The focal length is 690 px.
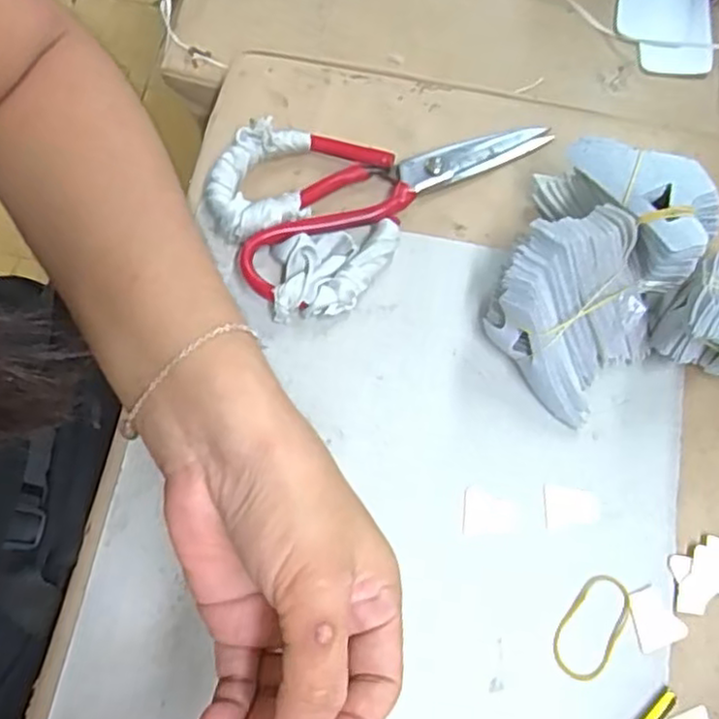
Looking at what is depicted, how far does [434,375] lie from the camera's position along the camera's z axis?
39.7cm

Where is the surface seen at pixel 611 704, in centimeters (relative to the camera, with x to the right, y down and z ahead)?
(12.7, 17.4, 34.6)

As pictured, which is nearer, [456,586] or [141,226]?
[141,226]

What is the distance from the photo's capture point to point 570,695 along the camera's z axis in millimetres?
348

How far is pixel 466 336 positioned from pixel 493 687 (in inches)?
7.41

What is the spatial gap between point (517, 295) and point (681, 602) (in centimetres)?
18.2

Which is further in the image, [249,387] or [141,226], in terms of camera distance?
[141,226]

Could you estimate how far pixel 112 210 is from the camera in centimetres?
26.8

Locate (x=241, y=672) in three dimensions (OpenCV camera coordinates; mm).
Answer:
(-43, 114, 252)

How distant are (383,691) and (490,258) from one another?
26.5cm

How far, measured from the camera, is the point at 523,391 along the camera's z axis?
39.4 cm

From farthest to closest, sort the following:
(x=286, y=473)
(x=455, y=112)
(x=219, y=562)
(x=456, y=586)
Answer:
1. (x=455, y=112)
2. (x=456, y=586)
3. (x=219, y=562)
4. (x=286, y=473)

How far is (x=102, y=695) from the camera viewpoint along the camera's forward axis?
35.1 cm

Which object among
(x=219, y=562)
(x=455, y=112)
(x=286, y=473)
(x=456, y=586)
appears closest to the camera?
(x=286, y=473)

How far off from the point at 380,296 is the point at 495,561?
16.4 cm

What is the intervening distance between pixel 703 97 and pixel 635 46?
61 mm

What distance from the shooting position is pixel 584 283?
14.77 inches

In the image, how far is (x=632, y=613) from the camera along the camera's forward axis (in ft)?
1.18

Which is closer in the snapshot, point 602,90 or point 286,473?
point 286,473

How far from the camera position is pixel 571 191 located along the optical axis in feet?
1.35

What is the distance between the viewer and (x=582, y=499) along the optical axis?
1.240 feet

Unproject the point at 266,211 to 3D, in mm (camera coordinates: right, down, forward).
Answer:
(-54, -86, 406)

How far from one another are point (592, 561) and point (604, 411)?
8.3 centimetres
